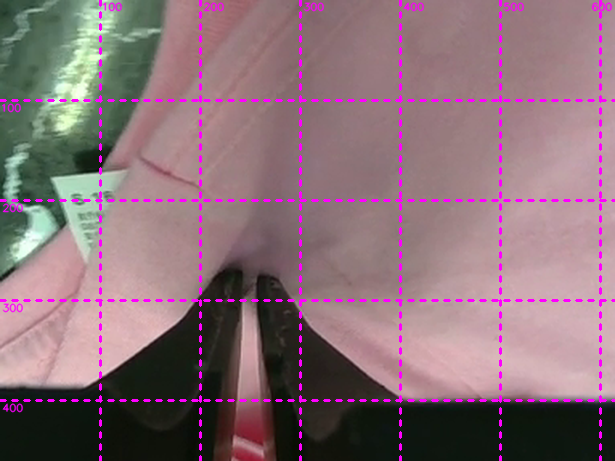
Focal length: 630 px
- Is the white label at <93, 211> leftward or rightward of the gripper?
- left
